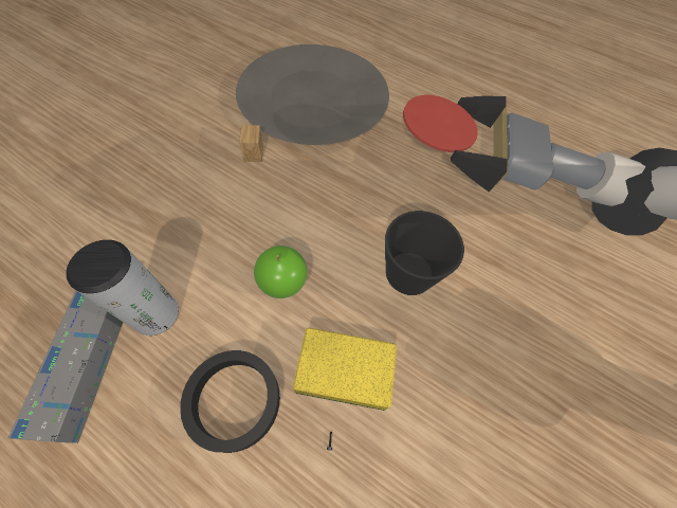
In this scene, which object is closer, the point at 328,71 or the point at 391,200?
the point at 391,200

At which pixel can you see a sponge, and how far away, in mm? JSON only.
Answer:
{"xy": [346, 368], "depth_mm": 380}

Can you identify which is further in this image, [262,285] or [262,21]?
[262,21]

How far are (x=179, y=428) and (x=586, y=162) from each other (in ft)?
1.868

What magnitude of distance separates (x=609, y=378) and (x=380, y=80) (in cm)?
55.5

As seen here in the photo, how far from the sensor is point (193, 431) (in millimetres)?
351

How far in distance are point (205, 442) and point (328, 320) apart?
179 mm

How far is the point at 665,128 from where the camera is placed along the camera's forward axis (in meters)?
0.638

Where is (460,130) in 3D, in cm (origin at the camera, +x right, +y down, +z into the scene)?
(15.7, -15.8, 46.2)

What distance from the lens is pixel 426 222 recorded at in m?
0.437

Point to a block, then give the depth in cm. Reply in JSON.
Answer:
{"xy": [251, 143], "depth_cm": 51.9}

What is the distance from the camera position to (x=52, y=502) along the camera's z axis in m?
0.338

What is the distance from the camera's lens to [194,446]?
1.201 ft

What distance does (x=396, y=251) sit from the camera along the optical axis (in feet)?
1.547

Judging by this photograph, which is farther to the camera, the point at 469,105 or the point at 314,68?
the point at 314,68

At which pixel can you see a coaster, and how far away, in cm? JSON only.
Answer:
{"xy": [440, 123], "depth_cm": 46.1}

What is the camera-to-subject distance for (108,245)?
32.2 centimetres

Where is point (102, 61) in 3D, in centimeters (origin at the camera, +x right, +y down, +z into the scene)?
(-42.9, -34.8, 65.2)

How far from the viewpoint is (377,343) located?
0.394m

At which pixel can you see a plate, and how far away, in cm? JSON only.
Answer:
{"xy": [312, 94], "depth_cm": 63.0}

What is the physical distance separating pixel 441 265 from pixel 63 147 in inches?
23.01
